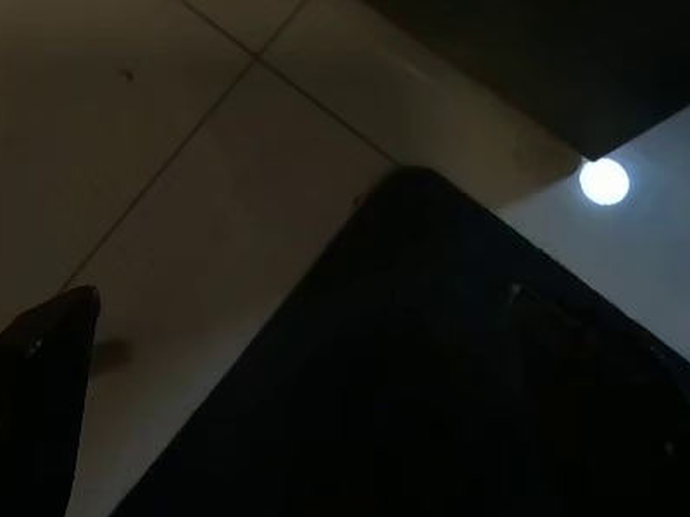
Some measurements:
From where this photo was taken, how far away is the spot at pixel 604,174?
The spot at pixel 604,174 sits about 0.631 metres away.
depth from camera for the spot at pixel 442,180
Somewhere near 0.626 metres.
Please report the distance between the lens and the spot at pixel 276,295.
Roughly 0.609 metres.
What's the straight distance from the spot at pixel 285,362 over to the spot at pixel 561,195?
About 0.277 metres, straight-line.
